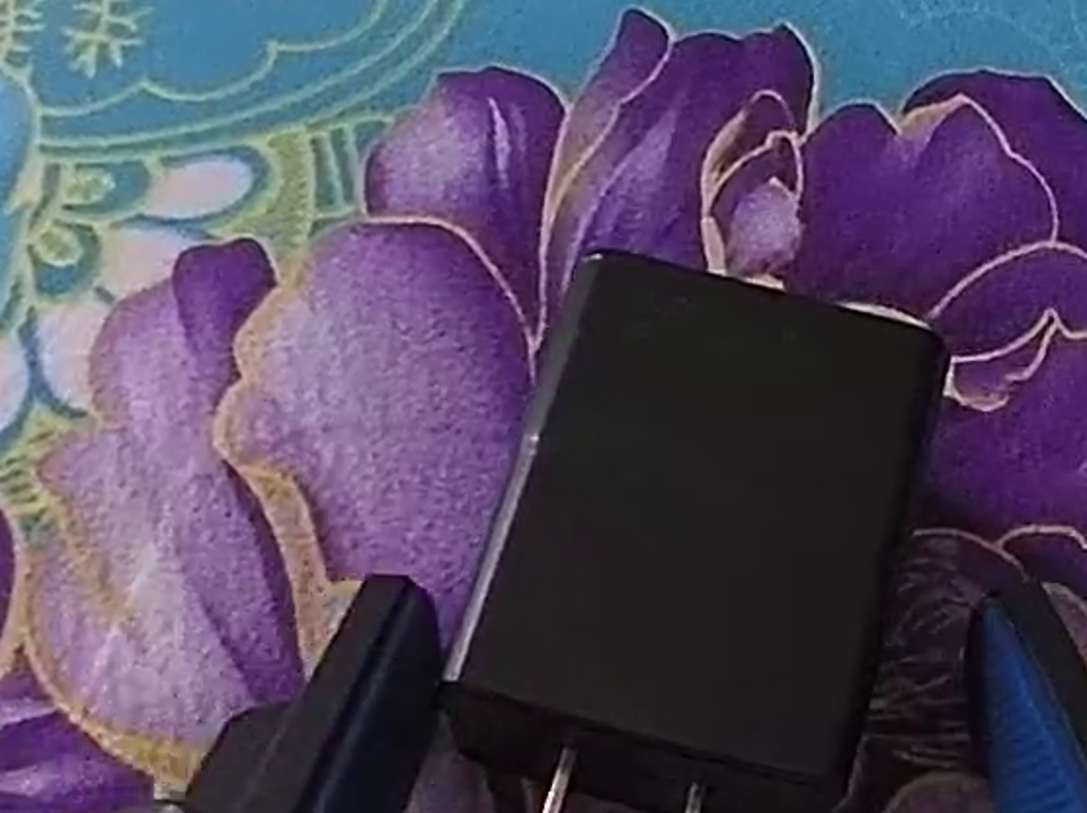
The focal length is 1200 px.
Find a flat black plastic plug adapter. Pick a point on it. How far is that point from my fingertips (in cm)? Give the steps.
Where the fingertips would meet: pixel (690, 598), depth: about 13.1 cm
Flat black plastic plug adapter: pixel (711, 531), depth: about 11.0 cm
Forward = object depth - fingertip depth = 11.0 - 13.1 = -2.1 cm
Right of the fingertips: about 0.2 cm
Down from the fingertips: about -1.2 cm
Total distance = sqrt(forward^2 + right^2 + down^2) = sqrt((-2.1)^2 + 0.2^2 + (-1.2)^2) = 2.4 cm
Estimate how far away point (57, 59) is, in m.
0.182
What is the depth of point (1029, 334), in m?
0.160
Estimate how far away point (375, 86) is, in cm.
18.2
